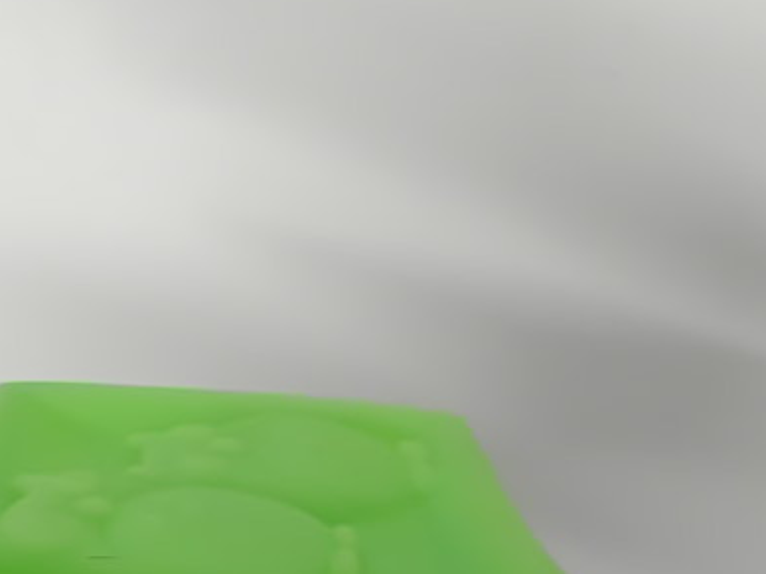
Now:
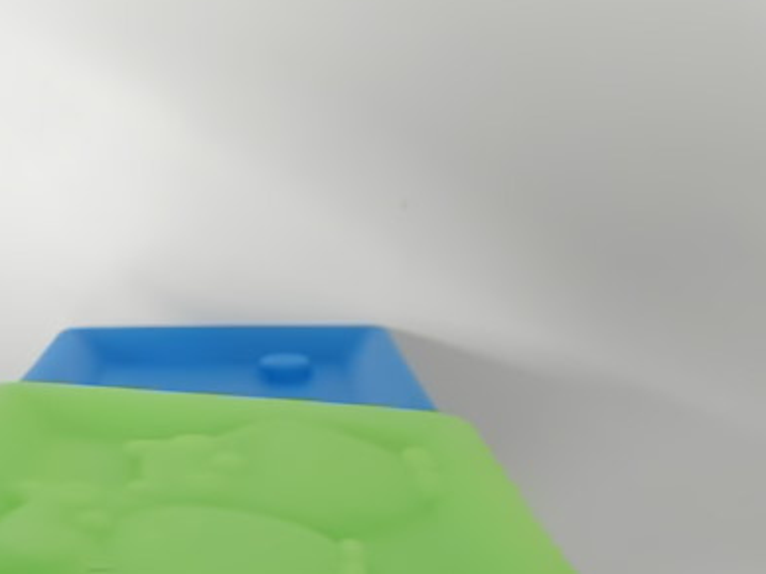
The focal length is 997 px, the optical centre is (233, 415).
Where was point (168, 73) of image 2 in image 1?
out of view
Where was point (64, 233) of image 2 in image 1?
out of view
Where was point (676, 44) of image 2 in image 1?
out of view
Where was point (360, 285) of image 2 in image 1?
out of view
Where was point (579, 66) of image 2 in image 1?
out of view
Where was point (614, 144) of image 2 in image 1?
out of view
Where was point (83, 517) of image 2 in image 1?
moved
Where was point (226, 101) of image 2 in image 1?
out of view
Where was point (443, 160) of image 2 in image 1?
out of view
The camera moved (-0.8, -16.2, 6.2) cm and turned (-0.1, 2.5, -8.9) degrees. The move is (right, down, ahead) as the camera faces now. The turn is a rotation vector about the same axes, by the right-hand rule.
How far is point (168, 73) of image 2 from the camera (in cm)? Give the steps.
Match in image 1: out of view, so can't triangulate
Depth ~ 15.5 cm
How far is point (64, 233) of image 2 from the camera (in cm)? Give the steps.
Match in image 1: out of view, so can't triangulate
Depth ~ 16.1 cm
